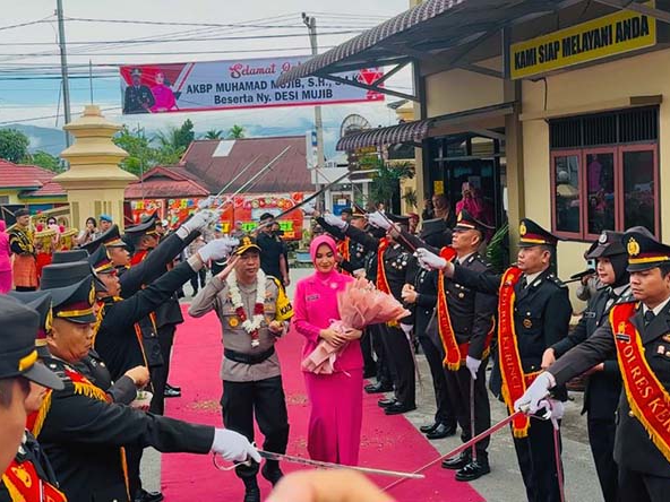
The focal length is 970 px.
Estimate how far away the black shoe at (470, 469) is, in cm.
731.2
